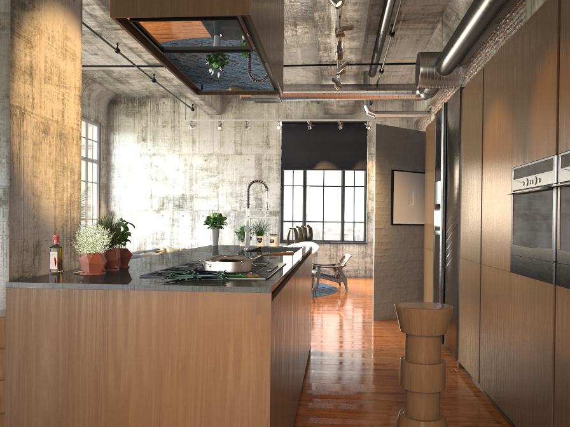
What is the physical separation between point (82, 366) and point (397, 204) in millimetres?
7166

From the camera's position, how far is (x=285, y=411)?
3.38 m

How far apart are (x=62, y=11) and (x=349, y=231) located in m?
11.2

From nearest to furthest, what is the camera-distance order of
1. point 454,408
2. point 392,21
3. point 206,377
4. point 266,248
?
1. point 206,377
2. point 454,408
3. point 266,248
4. point 392,21

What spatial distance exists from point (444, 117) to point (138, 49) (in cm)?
608

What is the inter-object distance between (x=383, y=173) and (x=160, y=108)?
31.8 ft

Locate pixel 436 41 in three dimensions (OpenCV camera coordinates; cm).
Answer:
(301, -342, 1126)

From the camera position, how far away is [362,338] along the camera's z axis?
7517 millimetres

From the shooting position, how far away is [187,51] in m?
3.23

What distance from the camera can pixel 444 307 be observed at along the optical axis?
155 inches

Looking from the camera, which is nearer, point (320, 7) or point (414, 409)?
point (414, 409)

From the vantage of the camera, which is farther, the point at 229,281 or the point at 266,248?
the point at 266,248

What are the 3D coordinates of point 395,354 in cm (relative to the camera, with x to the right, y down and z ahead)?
(131, 167, 661)

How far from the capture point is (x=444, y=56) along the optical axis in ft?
30.3

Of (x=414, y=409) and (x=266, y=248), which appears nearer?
(x=414, y=409)

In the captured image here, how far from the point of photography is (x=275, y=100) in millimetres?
12343

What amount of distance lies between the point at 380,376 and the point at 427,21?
284 inches

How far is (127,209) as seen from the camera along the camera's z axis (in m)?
16.8

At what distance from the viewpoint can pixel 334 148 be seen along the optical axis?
16269 mm

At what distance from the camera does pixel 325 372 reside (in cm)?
578

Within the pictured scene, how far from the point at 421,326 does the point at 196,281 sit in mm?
1797

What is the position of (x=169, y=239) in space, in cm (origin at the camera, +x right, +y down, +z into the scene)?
(-340, 78, 1669)

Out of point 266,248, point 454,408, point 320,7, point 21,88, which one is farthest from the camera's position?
point 320,7
